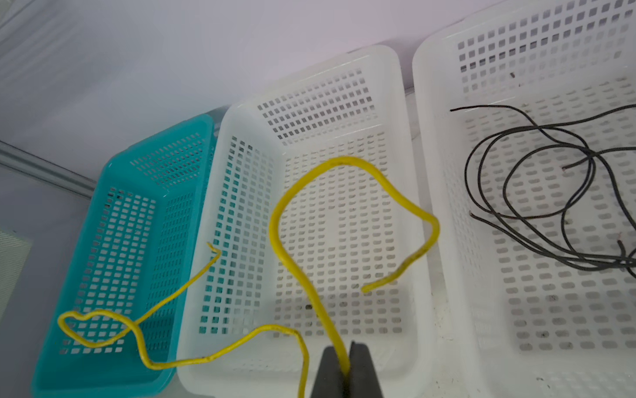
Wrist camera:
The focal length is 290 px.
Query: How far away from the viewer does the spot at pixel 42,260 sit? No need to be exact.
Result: 25 in.
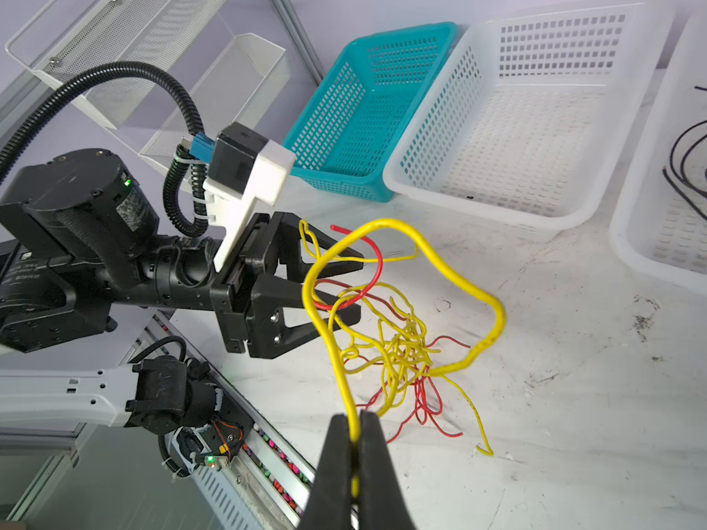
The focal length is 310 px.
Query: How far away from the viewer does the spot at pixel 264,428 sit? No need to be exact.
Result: 19 in.
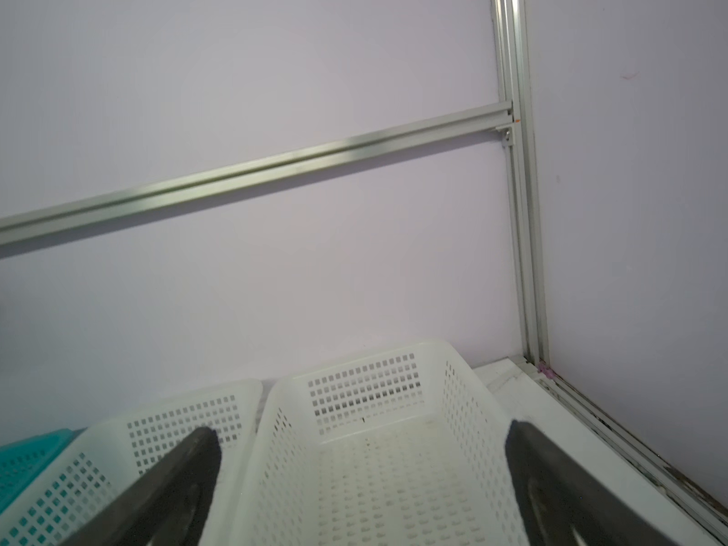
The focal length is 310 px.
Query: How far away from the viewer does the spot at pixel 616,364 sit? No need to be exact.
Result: 17 in.
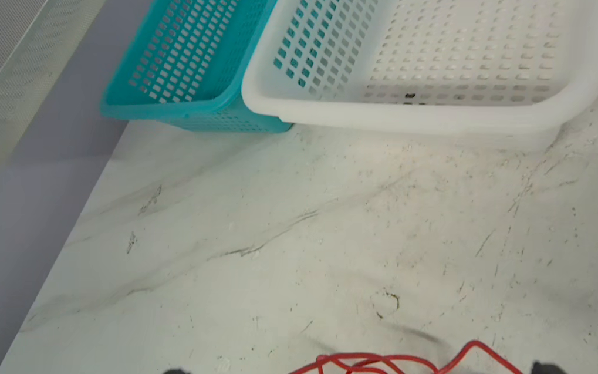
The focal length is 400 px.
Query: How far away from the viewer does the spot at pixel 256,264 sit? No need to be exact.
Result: 16 in.
